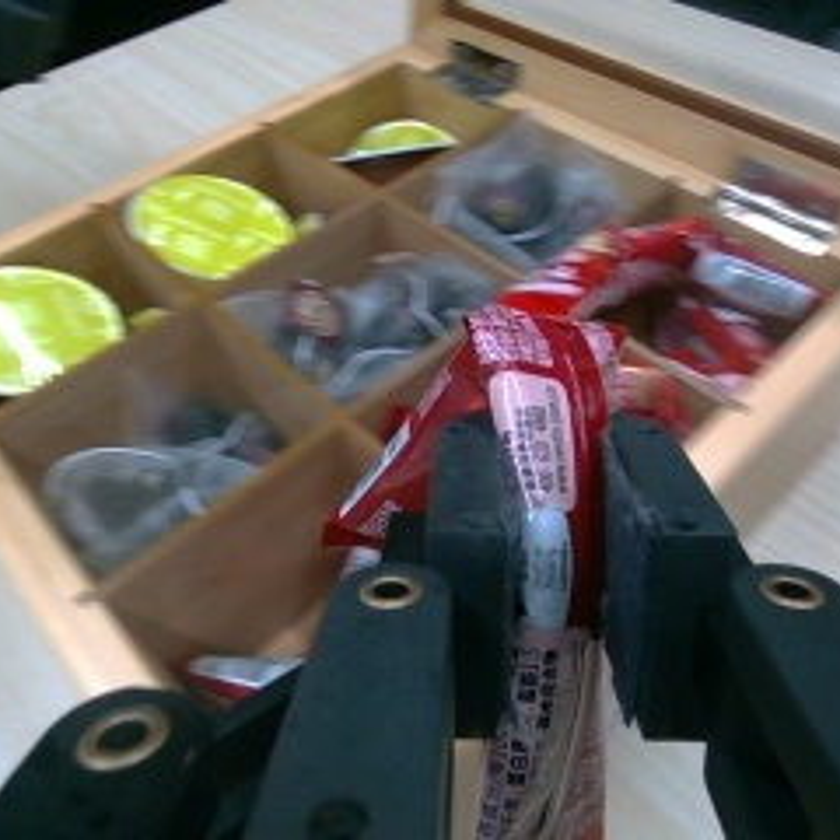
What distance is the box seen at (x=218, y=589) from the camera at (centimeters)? 18.8 centimeters
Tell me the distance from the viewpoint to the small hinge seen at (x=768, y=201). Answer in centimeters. 24.0 centimeters
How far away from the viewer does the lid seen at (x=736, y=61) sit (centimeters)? 45.4 centimeters
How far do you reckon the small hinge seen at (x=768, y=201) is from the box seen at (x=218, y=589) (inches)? 7.8 inches
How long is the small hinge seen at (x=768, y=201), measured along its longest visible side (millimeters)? 38 millimeters
